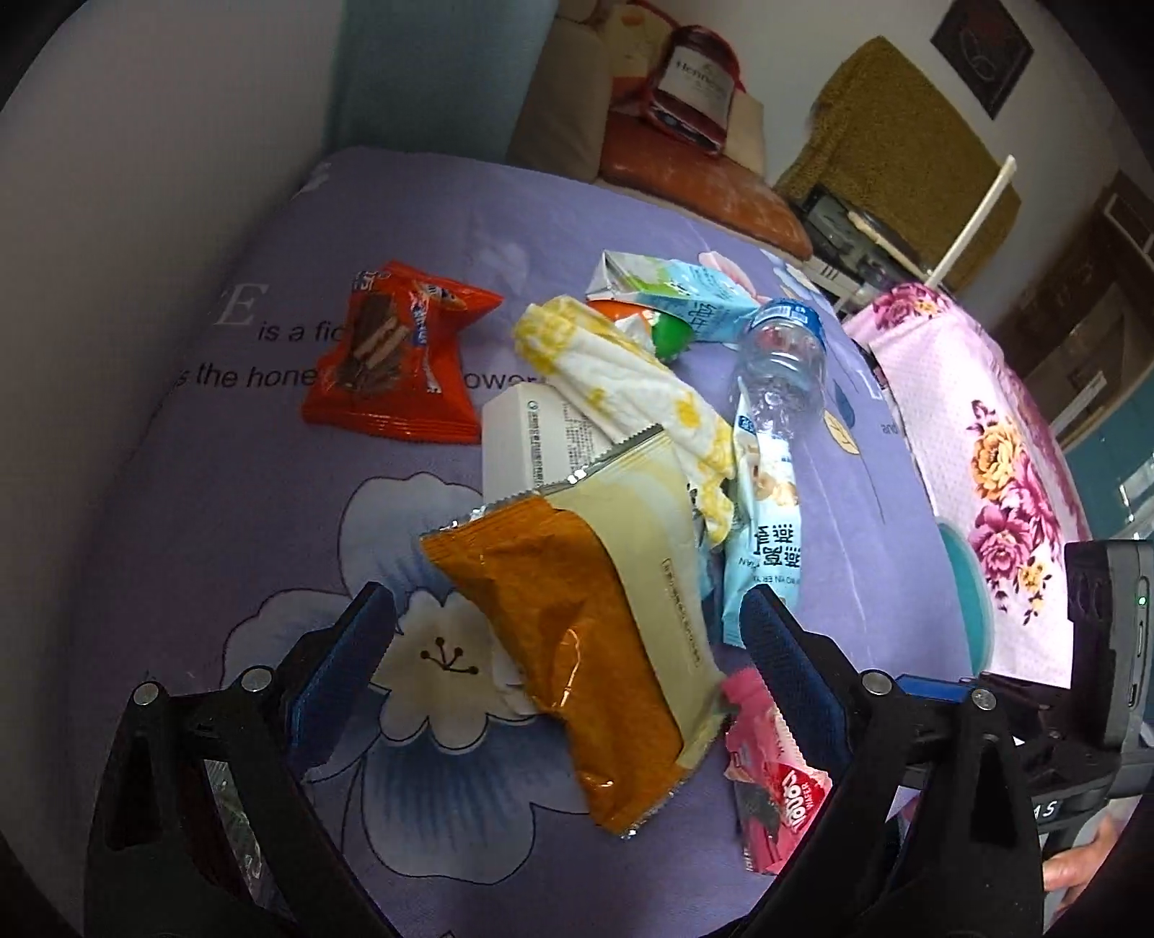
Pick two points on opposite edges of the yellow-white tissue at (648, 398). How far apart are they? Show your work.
Real size ≈ 4.0 cm
Edges: (610, 438), (674, 373)
Size in pixels = √((674 − 610)² + (438 − 373)²) = 91 px
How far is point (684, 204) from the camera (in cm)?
85.5
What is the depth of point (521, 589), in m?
0.12
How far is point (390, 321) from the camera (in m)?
0.18
